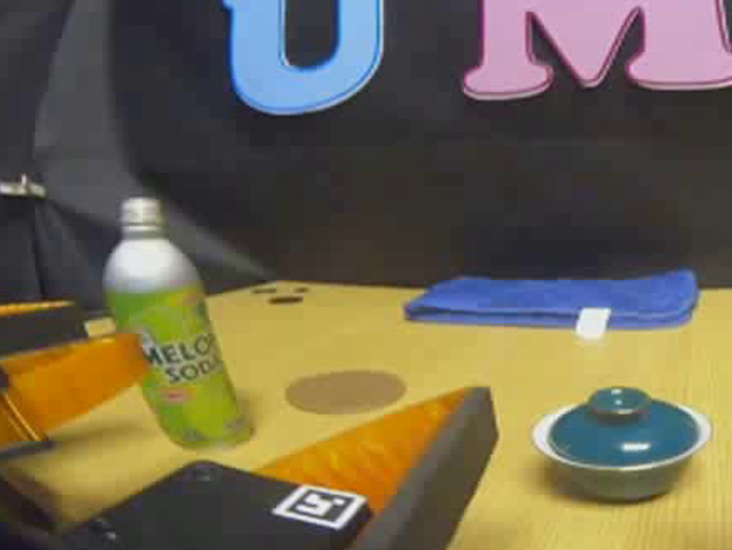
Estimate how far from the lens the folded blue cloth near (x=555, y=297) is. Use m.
The folded blue cloth near (x=555, y=297) sits about 0.592 m away.

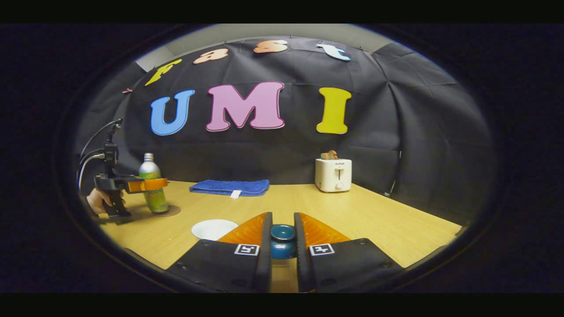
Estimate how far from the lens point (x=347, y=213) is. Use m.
Point (x=347, y=213) sits about 0.309 m away.

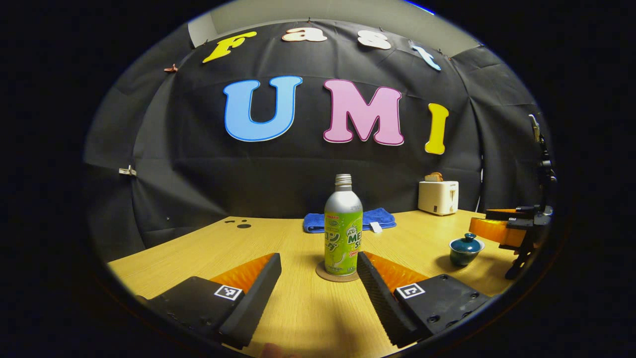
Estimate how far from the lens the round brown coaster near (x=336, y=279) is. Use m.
The round brown coaster near (x=336, y=279) sits about 0.206 m away.

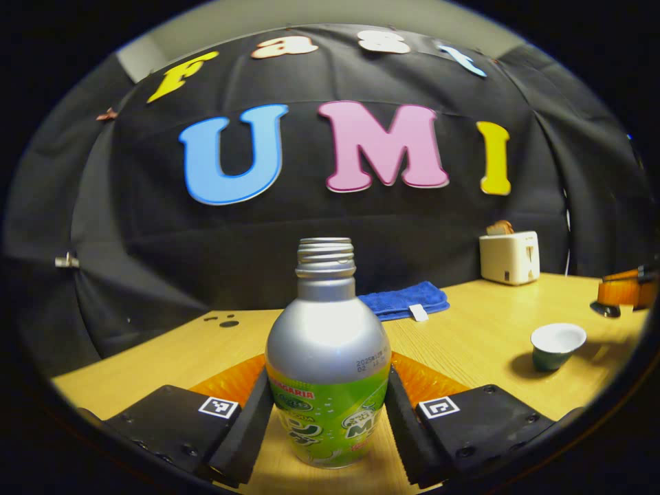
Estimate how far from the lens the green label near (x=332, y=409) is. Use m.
The green label near (x=332, y=409) sits about 0.068 m away.

